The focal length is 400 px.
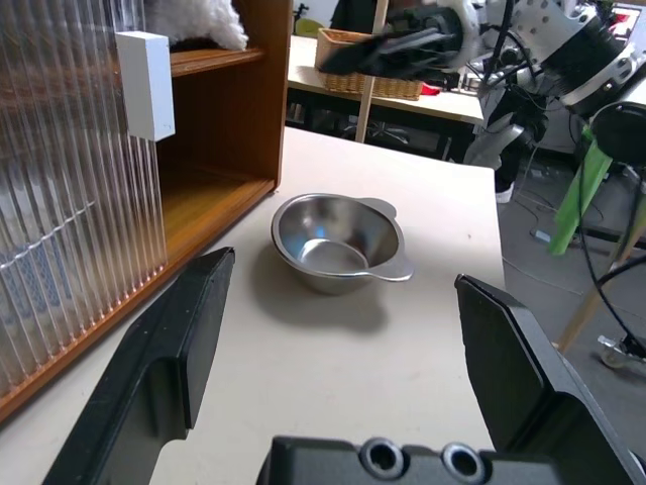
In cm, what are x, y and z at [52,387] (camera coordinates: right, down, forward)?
(-16.0, 8.5, 23.4)

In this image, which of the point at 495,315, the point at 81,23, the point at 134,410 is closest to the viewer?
the point at 134,410

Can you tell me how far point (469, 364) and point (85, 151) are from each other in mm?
212

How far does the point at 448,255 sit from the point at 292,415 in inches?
9.76

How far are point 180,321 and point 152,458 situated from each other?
0.98 inches

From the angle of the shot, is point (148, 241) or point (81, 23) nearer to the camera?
point (81, 23)

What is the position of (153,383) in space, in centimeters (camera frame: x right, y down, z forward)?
(-2.8, 2.4, 6.7)

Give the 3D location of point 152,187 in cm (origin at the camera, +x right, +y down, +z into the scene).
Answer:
(-11.4, -3.8, 26.9)

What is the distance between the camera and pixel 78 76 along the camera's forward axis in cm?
19.4

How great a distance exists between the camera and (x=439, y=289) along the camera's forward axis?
1.188ft

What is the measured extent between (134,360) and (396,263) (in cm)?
27.1

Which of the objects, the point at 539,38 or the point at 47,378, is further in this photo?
the point at 539,38

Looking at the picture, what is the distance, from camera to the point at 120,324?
277mm

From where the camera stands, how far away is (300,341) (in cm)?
29.2

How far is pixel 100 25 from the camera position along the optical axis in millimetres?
197

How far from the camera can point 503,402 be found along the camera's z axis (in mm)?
82

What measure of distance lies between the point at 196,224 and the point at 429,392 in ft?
0.795

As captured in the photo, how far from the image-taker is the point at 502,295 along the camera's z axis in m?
0.094

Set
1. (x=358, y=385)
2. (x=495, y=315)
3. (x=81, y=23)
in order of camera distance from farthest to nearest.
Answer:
1. (x=358, y=385)
2. (x=81, y=23)
3. (x=495, y=315)

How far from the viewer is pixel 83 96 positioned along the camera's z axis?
199 millimetres

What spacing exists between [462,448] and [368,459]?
0.015 meters

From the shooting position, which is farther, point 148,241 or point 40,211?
point 148,241

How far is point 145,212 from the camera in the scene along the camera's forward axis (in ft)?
0.885
